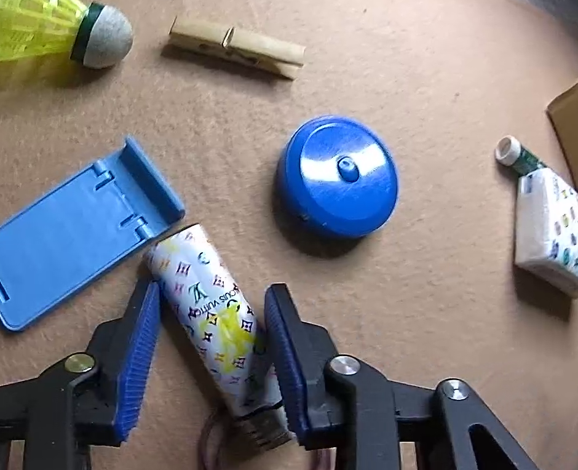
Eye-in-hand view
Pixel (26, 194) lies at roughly 11.5 cm from the camera.
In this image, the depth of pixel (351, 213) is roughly 14.1 cm.
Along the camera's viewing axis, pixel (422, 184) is 17.3 cm out.
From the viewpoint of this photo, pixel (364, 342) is 14.7 cm away.
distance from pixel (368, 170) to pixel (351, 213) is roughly 2.0 cm
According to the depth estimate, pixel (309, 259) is 14.6 cm from the camera.
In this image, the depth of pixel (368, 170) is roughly 14.8 cm.
